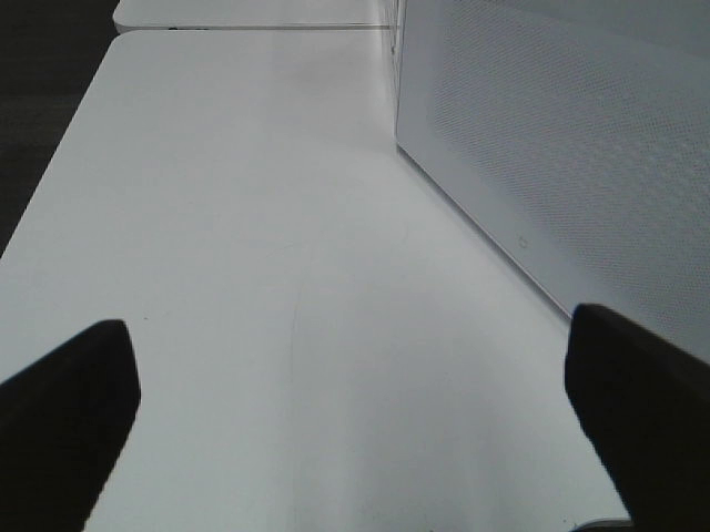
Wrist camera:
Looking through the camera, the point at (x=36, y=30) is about 228.6 centimetres away.
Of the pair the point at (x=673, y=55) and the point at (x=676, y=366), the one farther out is the point at (x=673, y=55).
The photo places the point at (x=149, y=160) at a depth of 54.5 centimetres.
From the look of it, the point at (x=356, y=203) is 49.9 centimetres from the camera.
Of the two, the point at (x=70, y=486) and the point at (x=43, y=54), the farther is the point at (x=43, y=54).
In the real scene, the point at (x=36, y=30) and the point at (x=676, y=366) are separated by 273.6 centimetres, point to point.
